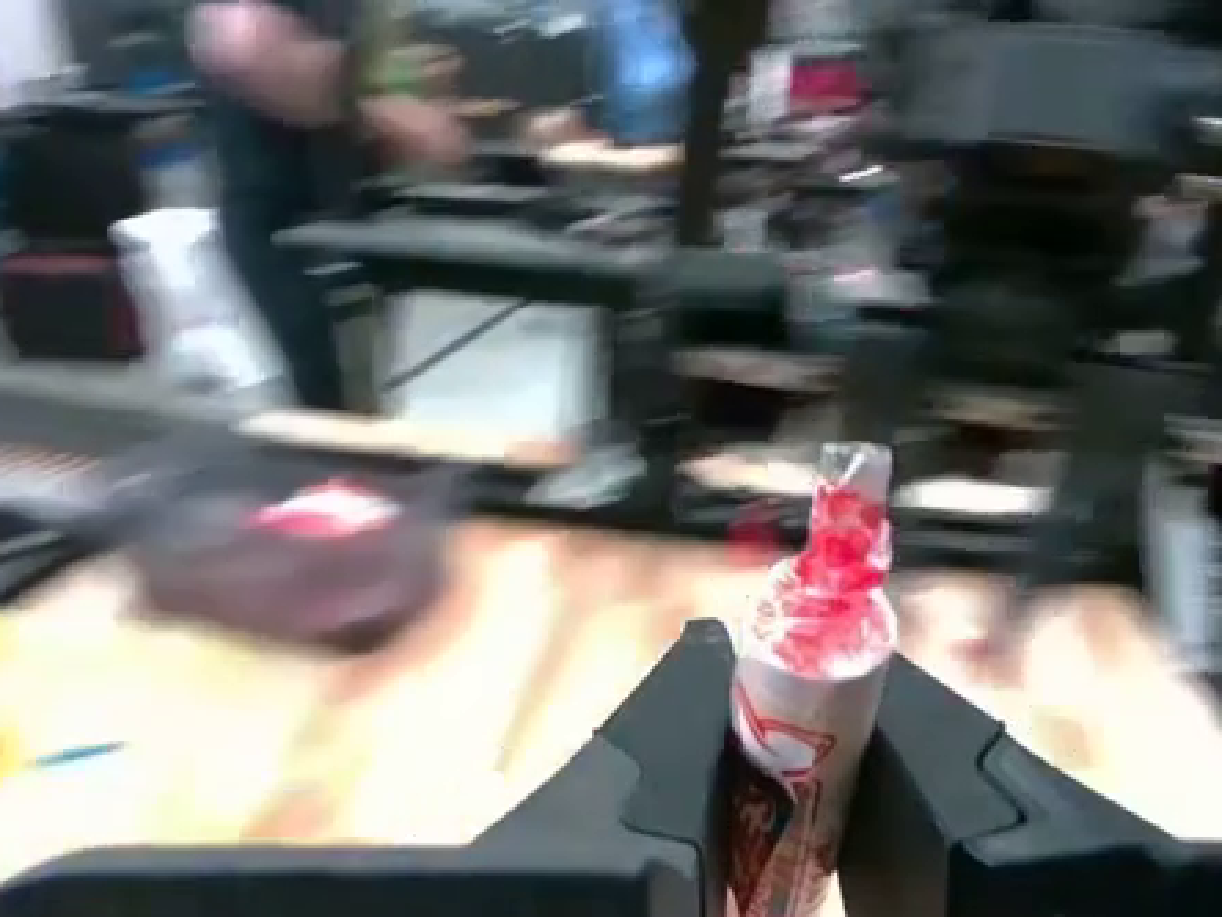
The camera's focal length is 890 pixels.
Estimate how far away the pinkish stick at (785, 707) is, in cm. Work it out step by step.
Actual size ≈ 1.2 cm
Endpoints: (730, 692), (870, 732)
Apparent size = sqrt((870 - 730)^2 + (732 - 692)^2) = 146 px
Depth = focal length * actual size / apparent size = 890 * 1.2 / 146 = 7.3 cm
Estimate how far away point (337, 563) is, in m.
0.492
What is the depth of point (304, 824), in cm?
39.8
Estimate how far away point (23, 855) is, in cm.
35.0
